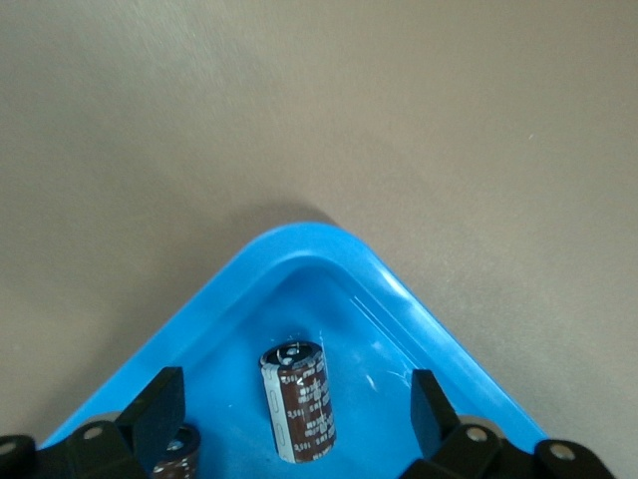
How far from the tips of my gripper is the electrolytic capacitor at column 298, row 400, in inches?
0.5 in

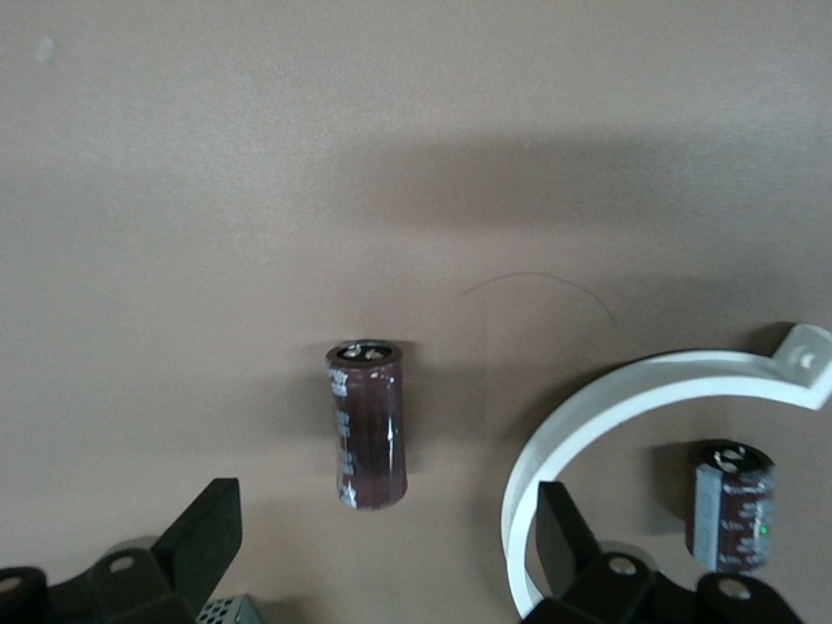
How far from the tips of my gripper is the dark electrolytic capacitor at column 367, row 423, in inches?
1.3 in

